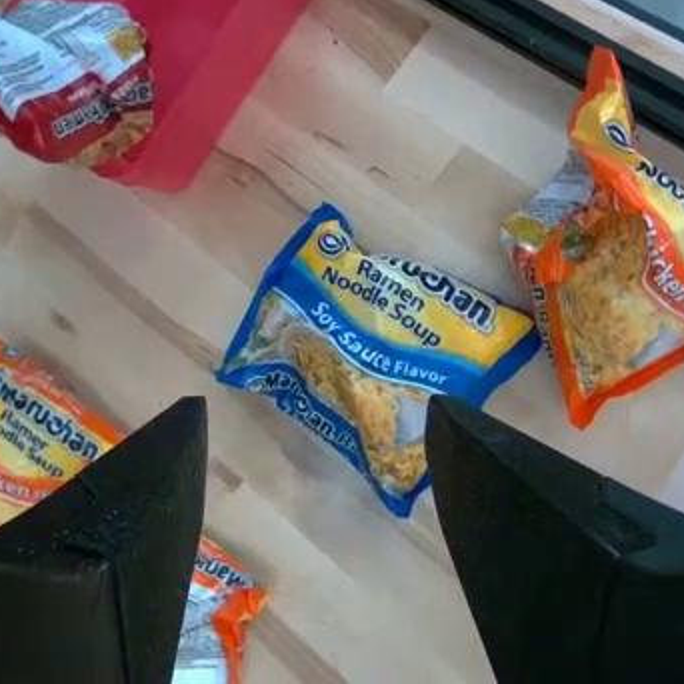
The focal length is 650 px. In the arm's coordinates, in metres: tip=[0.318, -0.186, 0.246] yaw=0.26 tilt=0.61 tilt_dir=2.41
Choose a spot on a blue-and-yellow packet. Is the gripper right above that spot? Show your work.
Blue-and-yellow packet: at (375, 355)
Going straight down, the gripper lands at: (462, 423)
Gap right in the picture ≈ -0.035 m
Gap up in the picture ≈ 0.032 m
Picture right, in the arm's axes = (cos(yaw), sin(yaw)) = (cos(0.26), sin(0.26)) = (0.966, 0.257)
Picture up, in the arm's axes = (-sin(yaw), cos(yaw)) = (-0.257, 0.966)
Move = gap right × picture right + gap up × picture up = -0.035 × (0.966, 0.257) + 0.032 × (-0.257, 0.966) = (-0.042, 0.022) m
Target = tip + move = (0.318, -0.186) + (-0.042, 0.022) = (0.276, -0.164) m
Distance to move = √((-0.042)² + 0.022²) = 0.047 m
Lined up (within 0.02 m)? 0.047 ≥ 0.02, so no
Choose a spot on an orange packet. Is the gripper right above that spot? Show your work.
Orange packet: at (645, 235)
Going straight down, the gripper lands at: (462, 423)
Gap right in the picture ≈ 0.079 m
Gap up in the picture ≈ 0.074 m
Picture right, in the arm's axes = (cos(yaw), sin(yaw)) = (cos(0.26), sin(0.26)) = (0.966, 0.257)
Picture up, in the arm's axes = (-sin(yaw), cos(yaw)) = (-0.257, 0.966)
Move = gap right × picture right + gap up × picture up = 0.079 × (0.966, 0.257) + 0.074 × (-0.257, 0.966) = (0.057, 0.092) m
Target = tip + move = (0.318, -0.186) + (0.057, 0.092) = (0.375, -0.094) m
Distance to move = √(0.057² + 0.092²) = 0.108 m
Lined up (within 0.02 m)? 0.108 ≥ 0.02, so no
